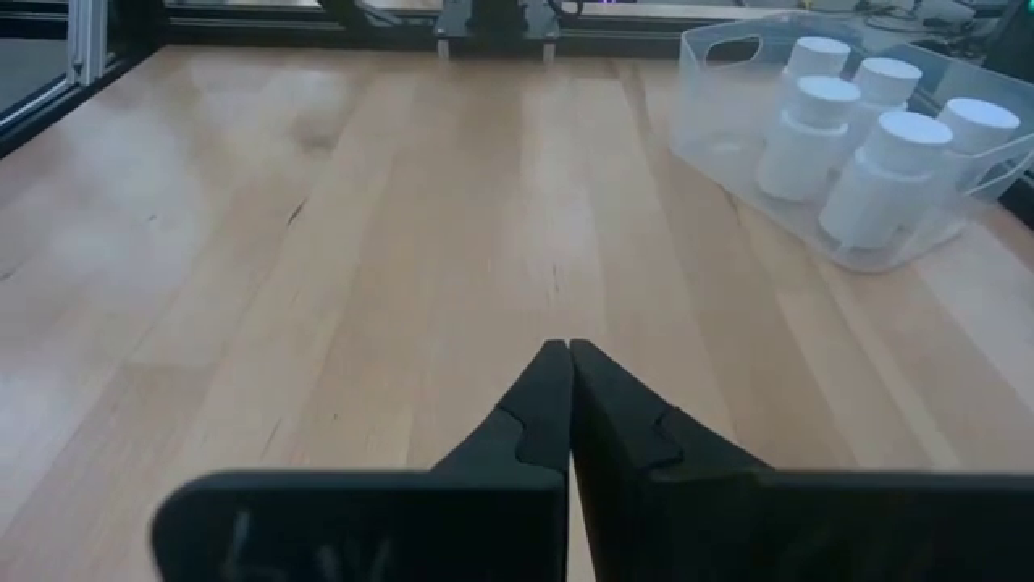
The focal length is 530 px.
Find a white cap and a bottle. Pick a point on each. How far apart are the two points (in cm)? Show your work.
White cap: pixel (884, 75), depth ≈ 33.3 cm
Bottle: pixel (798, 156), depth ≈ 33.2 cm
Offset in the image plane ≈ 7.6 cm
Depth offset = 33.3 - 33.2 = 0.1 cm
Total distance = √(offset in the image plane² + depth offset²) = √(7.6² + 0.1²) = 7.6 cm
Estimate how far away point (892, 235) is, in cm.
30.1
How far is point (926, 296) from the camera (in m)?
0.297
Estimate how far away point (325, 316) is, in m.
0.275
